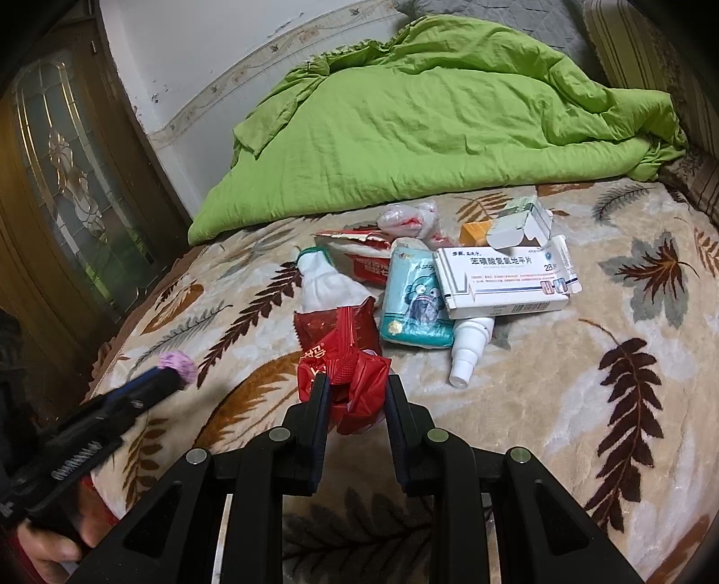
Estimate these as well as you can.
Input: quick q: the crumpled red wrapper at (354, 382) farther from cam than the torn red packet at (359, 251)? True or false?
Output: False
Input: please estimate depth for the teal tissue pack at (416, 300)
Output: 20.1 centimeters
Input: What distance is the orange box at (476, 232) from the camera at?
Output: 26.2 centimeters
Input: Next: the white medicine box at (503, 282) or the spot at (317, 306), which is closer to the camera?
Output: The white medicine box at (503, 282)
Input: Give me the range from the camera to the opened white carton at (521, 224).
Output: 17.5 centimeters
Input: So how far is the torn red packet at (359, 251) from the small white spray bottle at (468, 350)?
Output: 13.6 centimeters
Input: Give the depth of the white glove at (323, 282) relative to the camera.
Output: 24.6 centimeters
